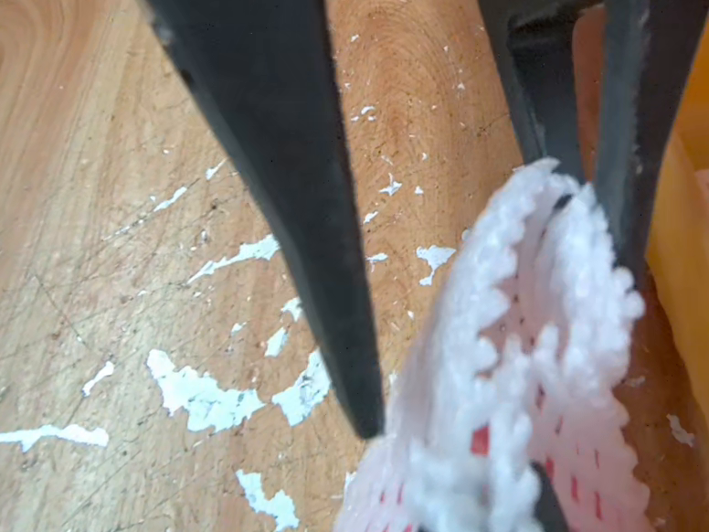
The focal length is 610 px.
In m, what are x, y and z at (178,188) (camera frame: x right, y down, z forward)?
(-0.062, -0.028, 0.244)

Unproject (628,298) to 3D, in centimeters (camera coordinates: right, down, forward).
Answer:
(5.2, 0.6, 11.2)

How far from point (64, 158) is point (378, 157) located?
11.3 centimetres

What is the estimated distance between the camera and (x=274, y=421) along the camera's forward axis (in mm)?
213

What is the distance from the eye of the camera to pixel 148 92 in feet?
0.86

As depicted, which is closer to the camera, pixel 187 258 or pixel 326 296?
pixel 326 296

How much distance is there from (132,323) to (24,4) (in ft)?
0.48

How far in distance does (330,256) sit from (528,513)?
0.04 metres

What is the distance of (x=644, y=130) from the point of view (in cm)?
10.0

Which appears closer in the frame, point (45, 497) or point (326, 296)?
point (326, 296)

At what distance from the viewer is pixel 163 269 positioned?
0.23 m

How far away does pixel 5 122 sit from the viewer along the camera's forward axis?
0.848ft

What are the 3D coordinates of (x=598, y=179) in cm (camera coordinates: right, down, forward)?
(4.7, -1.5, 11.1)

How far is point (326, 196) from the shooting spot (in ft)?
0.29

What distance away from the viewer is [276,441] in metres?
0.21

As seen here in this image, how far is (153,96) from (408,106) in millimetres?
100

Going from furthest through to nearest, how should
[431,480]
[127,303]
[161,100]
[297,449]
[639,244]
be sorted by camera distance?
[161,100] → [127,303] → [297,449] → [639,244] → [431,480]

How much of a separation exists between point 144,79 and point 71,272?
0.08 m

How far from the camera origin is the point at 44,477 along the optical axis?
213mm

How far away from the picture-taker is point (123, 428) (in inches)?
8.50

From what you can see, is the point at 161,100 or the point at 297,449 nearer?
the point at 297,449

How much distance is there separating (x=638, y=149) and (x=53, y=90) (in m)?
0.23

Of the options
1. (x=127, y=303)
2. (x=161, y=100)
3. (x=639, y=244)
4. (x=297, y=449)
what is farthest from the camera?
(x=161, y=100)
